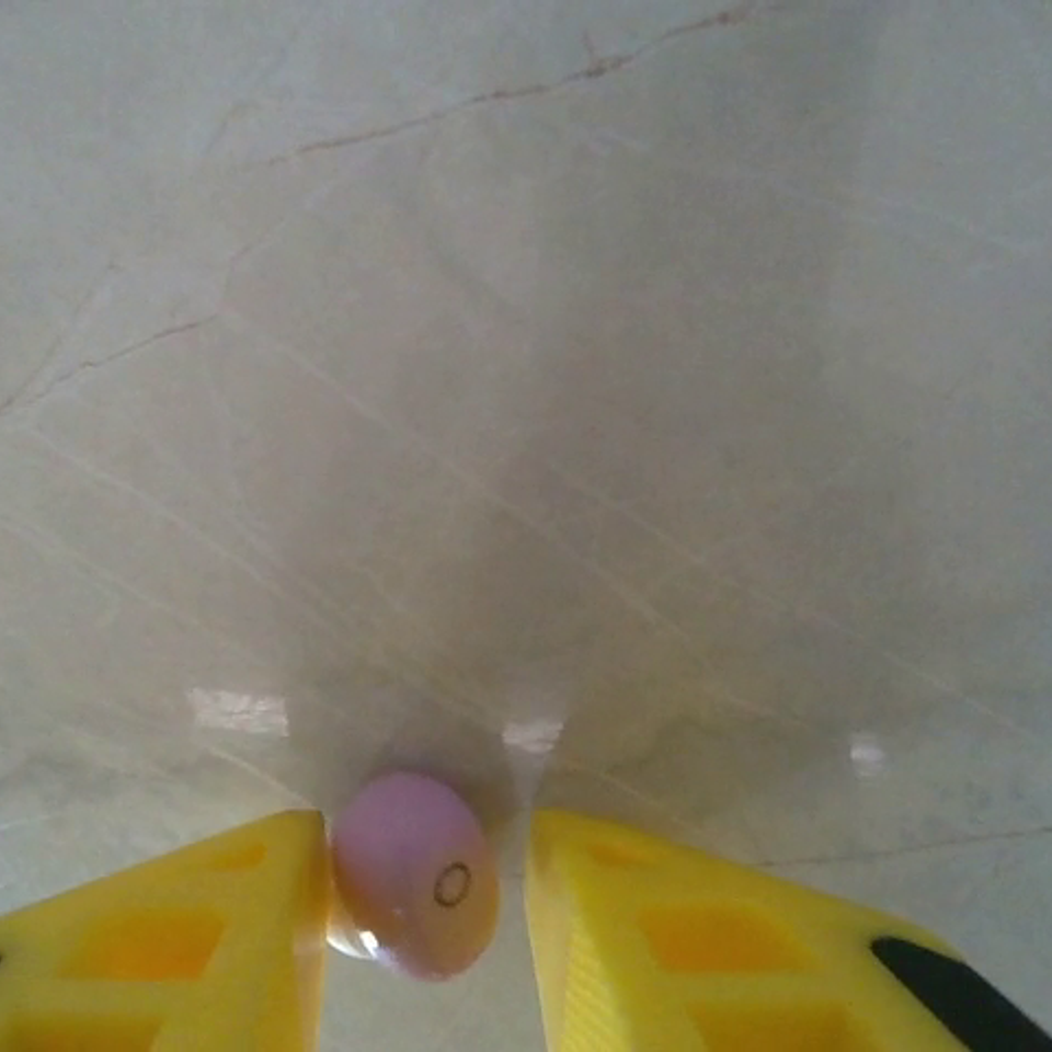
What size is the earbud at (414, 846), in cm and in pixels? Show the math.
Physical size ≈ 2.0 cm
Endpoints: (414, 772), (414, 974)
Size in pixels = 974 - 772 = 202 px
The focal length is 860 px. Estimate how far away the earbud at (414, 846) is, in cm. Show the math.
Depth = focal length * physical size / size in pixels = 860 * 2.0 / 202 = 8.5 cm
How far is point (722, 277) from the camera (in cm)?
6.5
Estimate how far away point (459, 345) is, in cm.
7.1
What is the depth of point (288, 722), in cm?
9.2
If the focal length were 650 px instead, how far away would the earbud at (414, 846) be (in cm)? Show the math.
Depth = focal length * physical size / size in pixels = 650 * 2.0 / 202 = 6.4 cm
